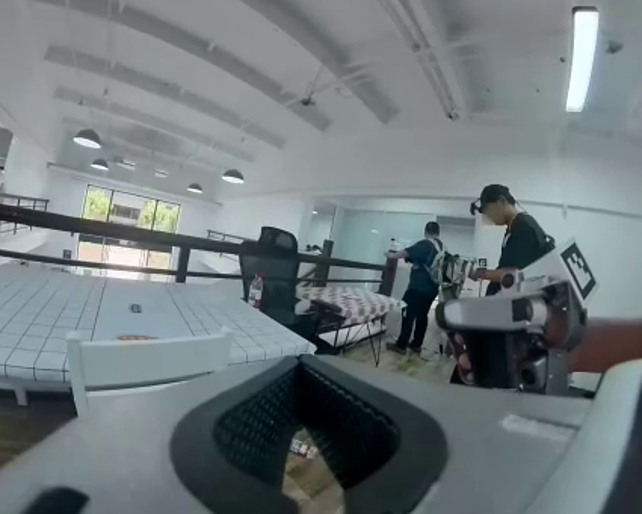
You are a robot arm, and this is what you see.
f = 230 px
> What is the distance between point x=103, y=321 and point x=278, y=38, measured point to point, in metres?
Close to 3.546 metres.
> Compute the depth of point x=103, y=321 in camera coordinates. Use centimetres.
I'd say 50.4 centimetres.
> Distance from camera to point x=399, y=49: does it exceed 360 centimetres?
No
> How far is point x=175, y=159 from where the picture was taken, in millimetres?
Close to 5045 millimetres.
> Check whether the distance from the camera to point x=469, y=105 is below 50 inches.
No
